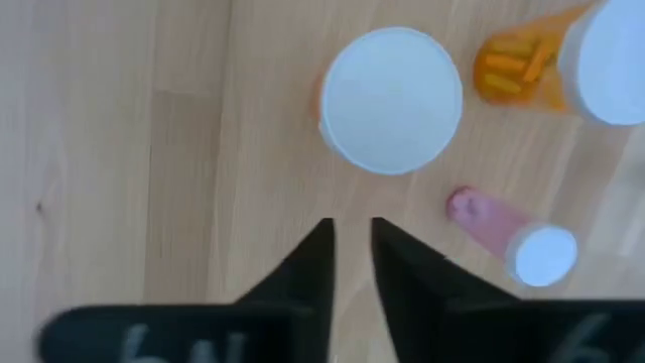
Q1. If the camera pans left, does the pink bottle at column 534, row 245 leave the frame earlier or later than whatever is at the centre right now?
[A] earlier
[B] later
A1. A

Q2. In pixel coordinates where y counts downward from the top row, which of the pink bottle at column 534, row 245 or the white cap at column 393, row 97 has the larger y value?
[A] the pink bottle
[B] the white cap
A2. A

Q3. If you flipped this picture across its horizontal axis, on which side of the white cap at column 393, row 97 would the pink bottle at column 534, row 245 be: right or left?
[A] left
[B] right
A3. B

